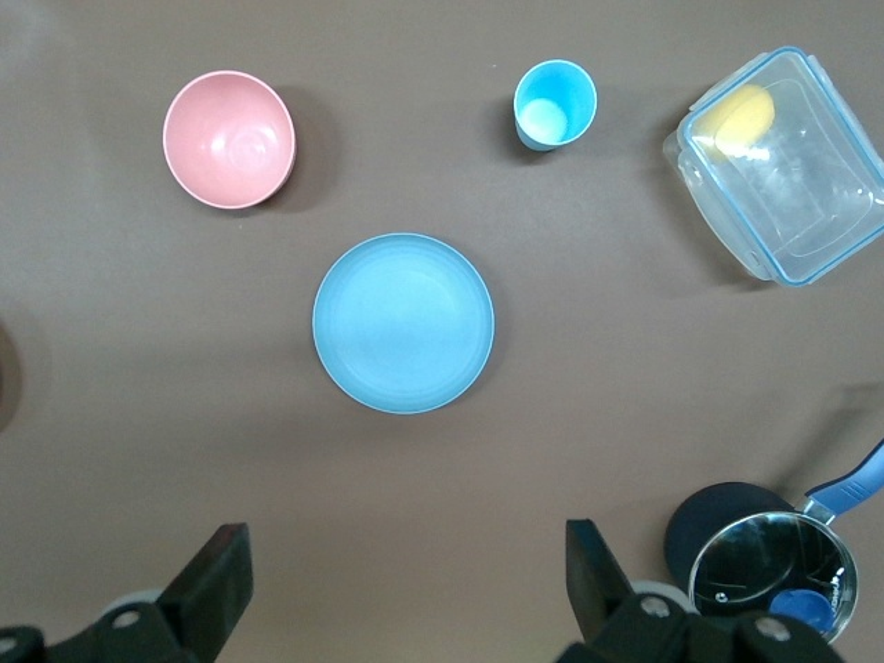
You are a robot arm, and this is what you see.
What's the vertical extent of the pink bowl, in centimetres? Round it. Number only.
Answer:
5
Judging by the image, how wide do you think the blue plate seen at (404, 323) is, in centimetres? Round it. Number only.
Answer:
20
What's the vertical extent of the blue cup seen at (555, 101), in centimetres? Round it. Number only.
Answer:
7
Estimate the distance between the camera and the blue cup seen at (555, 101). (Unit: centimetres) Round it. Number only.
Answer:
55
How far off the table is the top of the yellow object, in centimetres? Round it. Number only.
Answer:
5
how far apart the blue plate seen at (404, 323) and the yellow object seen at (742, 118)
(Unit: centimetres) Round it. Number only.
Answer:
40
